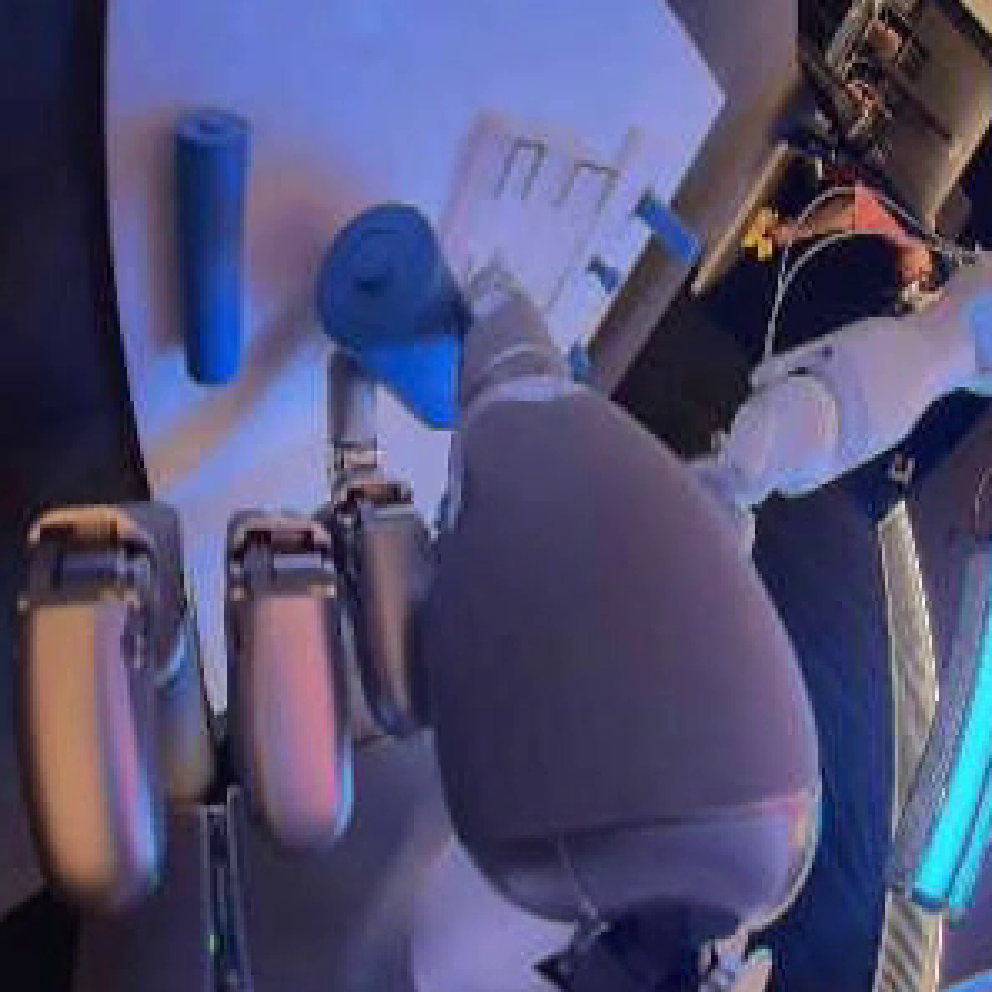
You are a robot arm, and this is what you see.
Question: How big is the blue cylinder along its longest side?
Answer: 4.8 cm.

